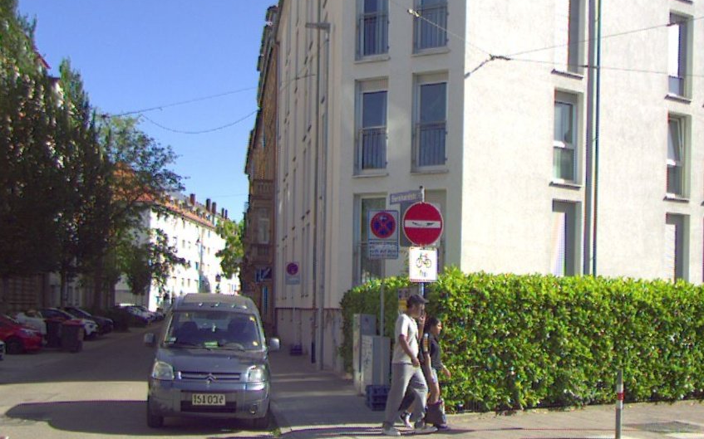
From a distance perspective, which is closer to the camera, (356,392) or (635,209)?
(356,392)

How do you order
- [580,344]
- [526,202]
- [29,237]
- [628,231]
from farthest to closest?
[29,237] → [628,231] → [526,202] → [580,344]

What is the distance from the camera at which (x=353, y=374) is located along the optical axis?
15.2 m

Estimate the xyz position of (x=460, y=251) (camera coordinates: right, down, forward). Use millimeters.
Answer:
(2537, 727, 19039)

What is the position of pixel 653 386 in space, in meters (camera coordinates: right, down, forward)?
(5.05, 2.68, 13.50)

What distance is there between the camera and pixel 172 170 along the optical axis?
179 ft

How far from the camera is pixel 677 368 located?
45.4ft

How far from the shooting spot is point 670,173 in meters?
23.6

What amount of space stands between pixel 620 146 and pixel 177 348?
14.9m

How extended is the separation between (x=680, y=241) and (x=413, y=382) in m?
15.4

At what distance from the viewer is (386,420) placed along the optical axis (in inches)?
413

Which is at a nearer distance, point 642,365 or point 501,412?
point 501,412

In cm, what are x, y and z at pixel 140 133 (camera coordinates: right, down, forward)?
(-1326, -515, 5227)

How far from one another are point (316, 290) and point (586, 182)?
24.5ft

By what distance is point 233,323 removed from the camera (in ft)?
41.6

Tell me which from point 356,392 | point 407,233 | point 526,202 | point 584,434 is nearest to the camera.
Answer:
point 584,434

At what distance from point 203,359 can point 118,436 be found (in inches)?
56.6

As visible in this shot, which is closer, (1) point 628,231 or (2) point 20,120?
(1) point 628,231

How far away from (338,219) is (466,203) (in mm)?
3196

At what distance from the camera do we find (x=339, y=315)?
19.8 m

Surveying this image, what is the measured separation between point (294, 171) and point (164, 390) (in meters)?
21.5

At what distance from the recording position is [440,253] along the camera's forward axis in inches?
753

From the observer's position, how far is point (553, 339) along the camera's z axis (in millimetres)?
12384
